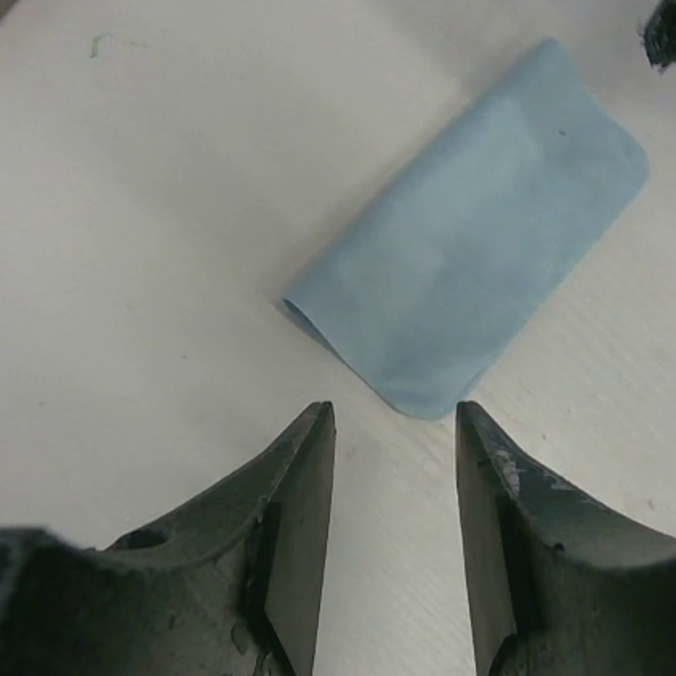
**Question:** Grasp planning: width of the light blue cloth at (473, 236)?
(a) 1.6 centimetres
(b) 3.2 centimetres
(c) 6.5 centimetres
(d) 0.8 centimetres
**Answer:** c

